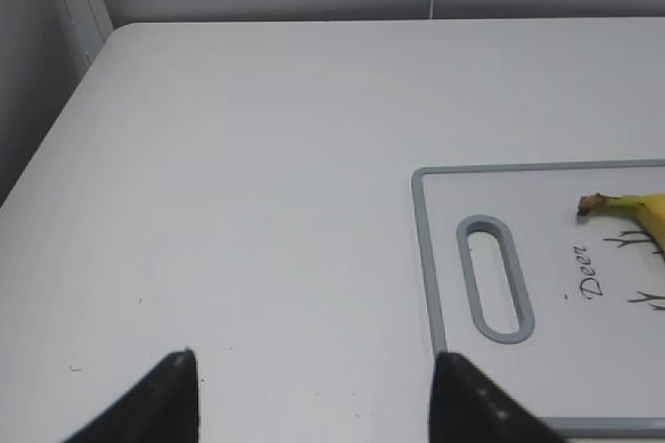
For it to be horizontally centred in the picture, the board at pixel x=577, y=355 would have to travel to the left.
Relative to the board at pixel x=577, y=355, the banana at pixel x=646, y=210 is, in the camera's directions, 7.4 centimetres right, 9.6 centimetres up and 5.2 centimetres forward.
